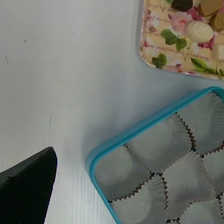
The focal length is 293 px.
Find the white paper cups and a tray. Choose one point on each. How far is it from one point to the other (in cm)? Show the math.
White paper cups: at (158, 153), depth ≈ 36.4 cm
Tray: at (158, 59), depth ≈ 36.8 cm
Difference in the image plane ≈ 11.7 cm
Depth difference = 36.8 - 36.4 = 0.4 cm
Straight-line distance = √(difference in the image plane² + depth difference²) = √(11.7² + 0.4²) = 11.7 cm
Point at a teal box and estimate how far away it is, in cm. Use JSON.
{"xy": [94, 162], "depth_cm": 30.1}
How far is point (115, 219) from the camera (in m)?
0.31
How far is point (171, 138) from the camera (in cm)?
36.4
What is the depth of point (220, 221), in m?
0.36
